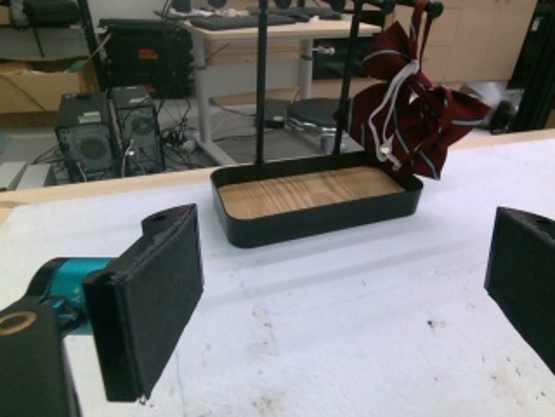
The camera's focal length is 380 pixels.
As the crow flies, the point at column 2, row 171 to the black tray at pixel column 316, row 212 is 64.0 inches.
The black tray at pixel column 316, row 212 appears at a camera distance of 13.2 inches.
The distance separating the white mat at pixel column 356, row 287 and the point at column 521, row 171 is roughly 13.0 inches.
Between the white mat at pixel column 356, row 287 and the point at column 2, row 171, the one more in the foreground is the white mat at pixel column 356, row 287.
The camera is separated from the point at column 333, row 327 by 10.3 inches.
